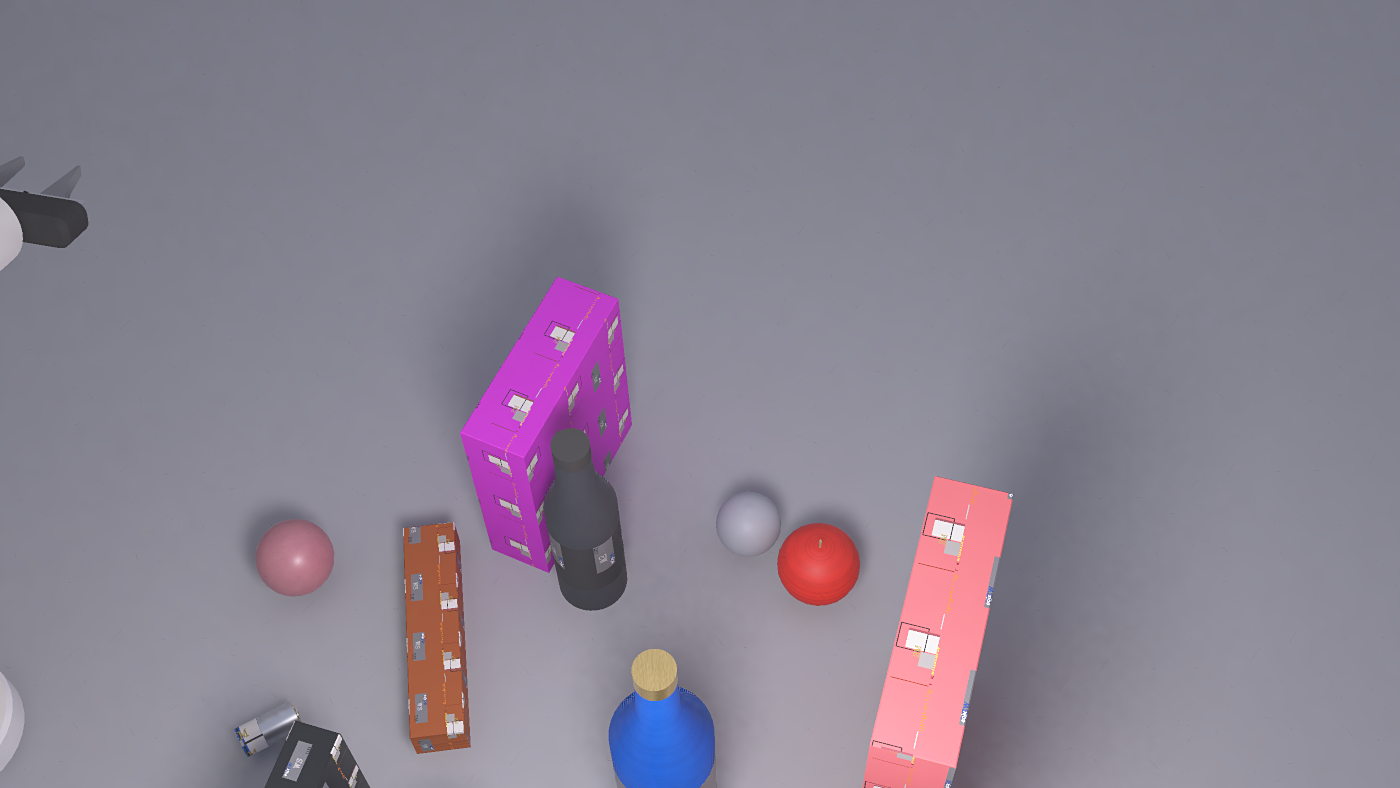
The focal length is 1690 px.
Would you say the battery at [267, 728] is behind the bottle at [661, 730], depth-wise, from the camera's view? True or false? true
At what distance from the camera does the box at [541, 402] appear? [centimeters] 134 cm
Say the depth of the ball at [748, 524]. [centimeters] 145 cm
